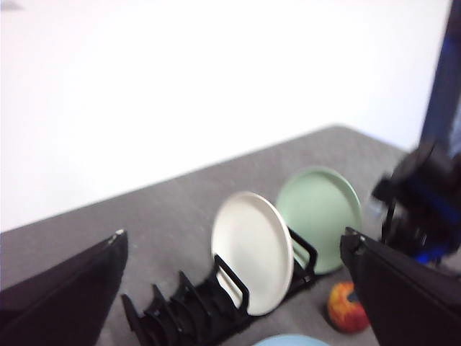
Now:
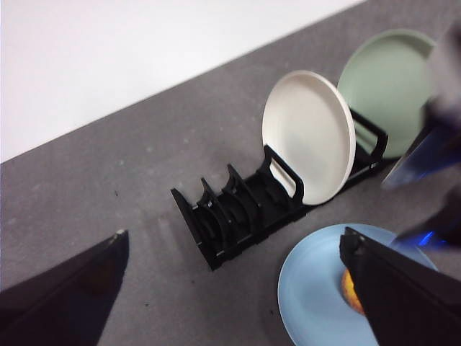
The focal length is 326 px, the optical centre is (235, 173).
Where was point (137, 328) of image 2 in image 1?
out of view
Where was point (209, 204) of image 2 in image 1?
[157, 312]
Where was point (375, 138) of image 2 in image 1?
[308, 254]
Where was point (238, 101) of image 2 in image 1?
[188, 211]
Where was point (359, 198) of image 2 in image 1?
[296, 309]
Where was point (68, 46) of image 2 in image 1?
[32, 150]
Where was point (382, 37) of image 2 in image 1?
[309, 173]
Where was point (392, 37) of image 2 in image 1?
[317, 174]
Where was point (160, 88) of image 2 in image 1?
[113, 193]
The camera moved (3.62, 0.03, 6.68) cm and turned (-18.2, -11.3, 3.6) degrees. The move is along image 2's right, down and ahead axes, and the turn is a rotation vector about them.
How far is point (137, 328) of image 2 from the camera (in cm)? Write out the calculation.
Match in image 1: out of view, so can't triangulate
Depth: about 46.0 cm
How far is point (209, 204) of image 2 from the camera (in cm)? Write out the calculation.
Match in image 1: (157, 312)
Lens distortion: small
Corrected for the turn = (157, 312) rotated by (18.2, 11.3, -3.6) degrees = (231, 201)
Parallax in x = 231 - 209 = 22 px
Pixels from centre = 231 - 235 = -4 px
Depth = (focal length * move right - pixels from centre * move ahead) / parallax = (326 * 3.62 - (-4) * 6.68) / 22 = (1180.12 - (-26.72)) / 22 = 1206.84 / 22 = 54.9 cm
